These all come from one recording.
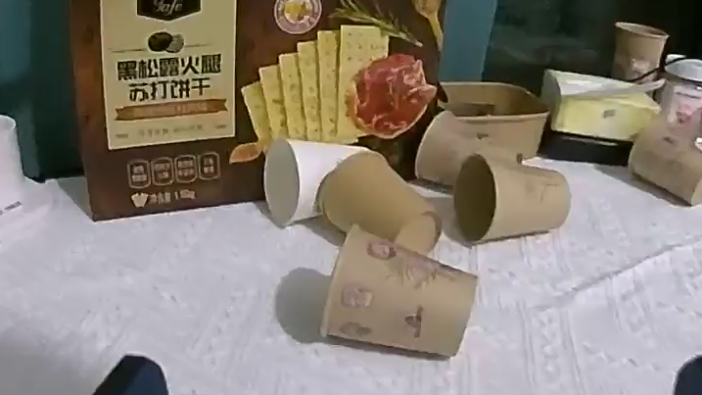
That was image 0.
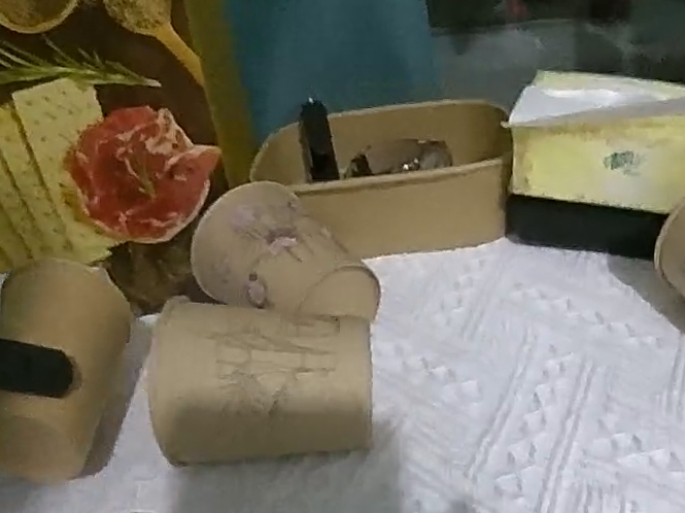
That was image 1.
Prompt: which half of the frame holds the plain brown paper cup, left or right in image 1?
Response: Left.

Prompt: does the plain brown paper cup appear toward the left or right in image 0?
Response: Right.

